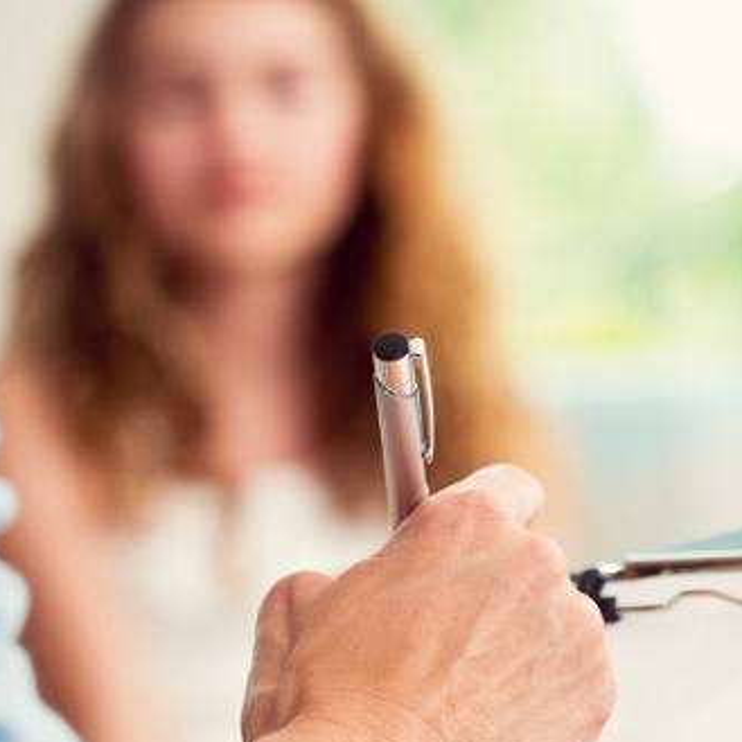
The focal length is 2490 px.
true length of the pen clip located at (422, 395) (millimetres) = 37
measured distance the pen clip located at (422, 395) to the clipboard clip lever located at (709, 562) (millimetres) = 122
